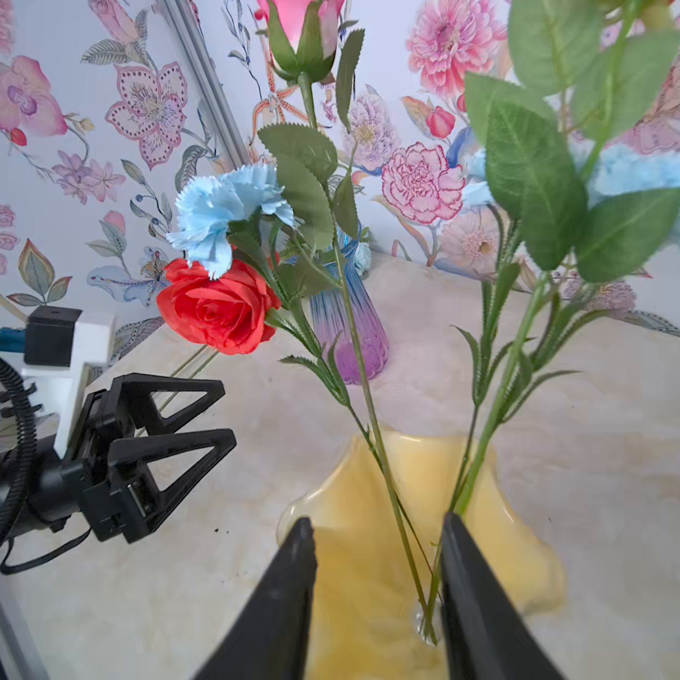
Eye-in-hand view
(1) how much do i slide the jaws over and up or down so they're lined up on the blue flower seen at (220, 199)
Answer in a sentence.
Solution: The move is 0.080 m left and 0.056 m up.
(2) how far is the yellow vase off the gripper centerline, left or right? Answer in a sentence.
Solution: My estimate is 0.021 m left.
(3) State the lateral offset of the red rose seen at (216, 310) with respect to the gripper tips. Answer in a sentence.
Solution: I'd say 0.102 m left.
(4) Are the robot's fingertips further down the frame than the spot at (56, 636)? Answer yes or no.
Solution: No.
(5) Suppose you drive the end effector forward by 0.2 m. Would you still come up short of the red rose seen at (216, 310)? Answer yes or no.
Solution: no
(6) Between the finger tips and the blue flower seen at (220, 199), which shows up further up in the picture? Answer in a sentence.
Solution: In the picture, the blue flower seen at (220, 199) appears further up.
